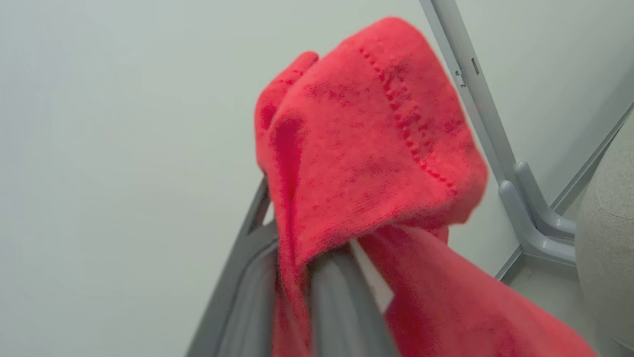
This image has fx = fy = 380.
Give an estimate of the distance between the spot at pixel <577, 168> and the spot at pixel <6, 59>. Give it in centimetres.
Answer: 116.2 centimetres
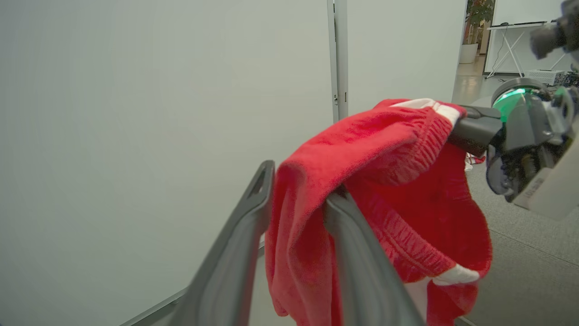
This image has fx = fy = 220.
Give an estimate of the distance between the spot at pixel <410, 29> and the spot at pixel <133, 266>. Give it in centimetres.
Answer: 123.9 centimetres
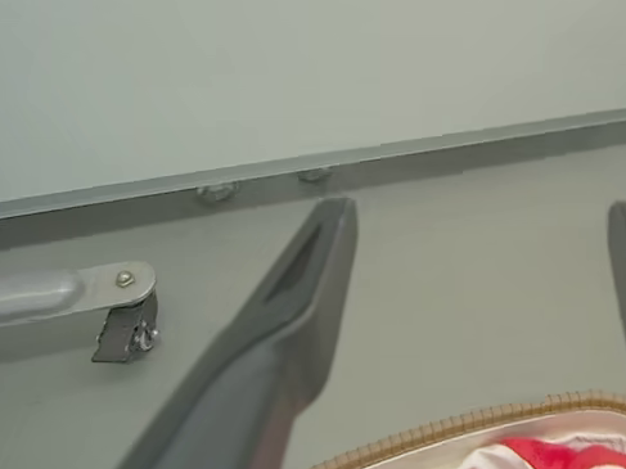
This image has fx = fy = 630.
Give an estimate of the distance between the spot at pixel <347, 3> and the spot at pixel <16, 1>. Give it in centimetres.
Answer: 26.1 centimetres
